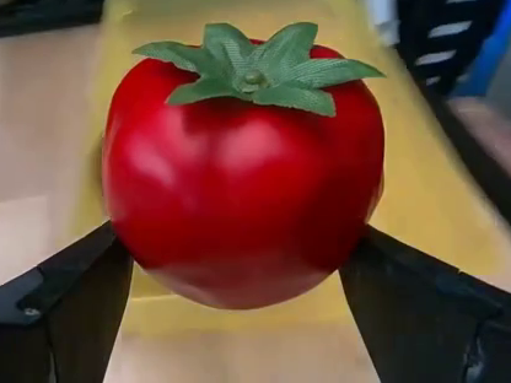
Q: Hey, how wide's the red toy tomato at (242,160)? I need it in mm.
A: 59 mm.
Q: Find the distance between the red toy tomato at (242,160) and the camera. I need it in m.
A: 0.071 m.
